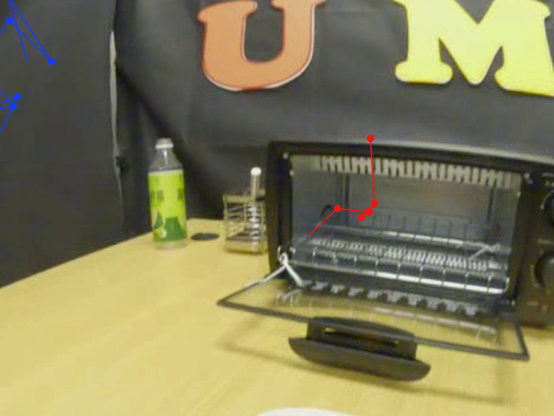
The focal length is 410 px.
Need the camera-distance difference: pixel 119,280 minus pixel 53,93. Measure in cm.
approximately -30.4 centimetres

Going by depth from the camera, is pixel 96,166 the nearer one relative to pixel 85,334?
no

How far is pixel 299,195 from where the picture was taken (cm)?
approximately 47.8 centimetres

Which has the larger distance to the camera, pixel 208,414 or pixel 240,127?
pixel 240,127

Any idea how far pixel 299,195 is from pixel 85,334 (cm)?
approximately 29.7 centimetres

